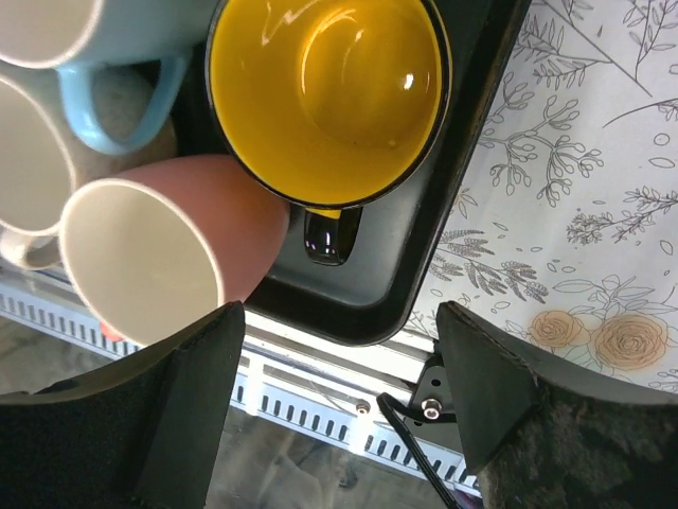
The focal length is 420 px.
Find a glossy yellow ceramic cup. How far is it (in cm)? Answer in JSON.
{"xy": [328, 89], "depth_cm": 21.9}
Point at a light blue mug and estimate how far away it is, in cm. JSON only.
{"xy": [76, 37], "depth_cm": 14.0}
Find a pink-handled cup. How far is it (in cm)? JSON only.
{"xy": [173, 239], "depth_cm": 22.1}
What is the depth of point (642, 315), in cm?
23.1
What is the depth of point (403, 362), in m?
0.288
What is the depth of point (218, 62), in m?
0.151
